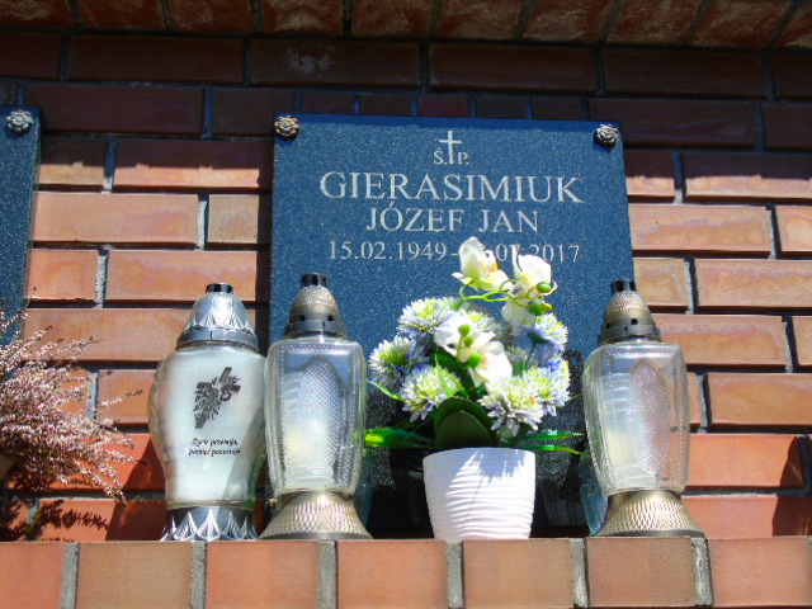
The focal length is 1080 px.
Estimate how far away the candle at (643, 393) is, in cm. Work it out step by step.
Edge pixels: (626, 281), (649, 536)
Actual size ≈ 29.9 cm
Size in pixels = √((649 − 626)² + (536 − 281)²) = 256 px
Distance from the camera = focal length × actual size / size in pixels = 1080 × 29.9 / 256 = 126.1 cm
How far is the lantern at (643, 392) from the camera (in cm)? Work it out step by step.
Edge pixels: (627, 280), (649, 537)
Actual size ≈ 30.1 cm
Size in pixels = √((649 − 627)² + (537 − 280)²) = 258 px
Distance from the camera = focal length × actual size / size in pixels = 1080 × 30.1 / 258 = 126.0 cm
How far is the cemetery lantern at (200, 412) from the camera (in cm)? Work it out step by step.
Edge pixels: (210, 284), (214, 541)
Actual size ≈ 28.9 cm
Size in pixels = √((214 − 210)² + (541 − 284)²) = 257 px
Distance from the camera = focal length × actual size / size in pixels = 1080 × 28.9 / 257 = 121.4 cm
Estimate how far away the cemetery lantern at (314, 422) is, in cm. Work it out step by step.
Edge pixels: (316, 273), (314, 540)
Actual size ≈ 30.3 cm
Size in pixels = √((316 − 314)² + (540 − 273)²) = 267 px
Distance from the camera = focal length × actual size / size in pixels = 1080 × 30.3 / 267 = 122.6 cm
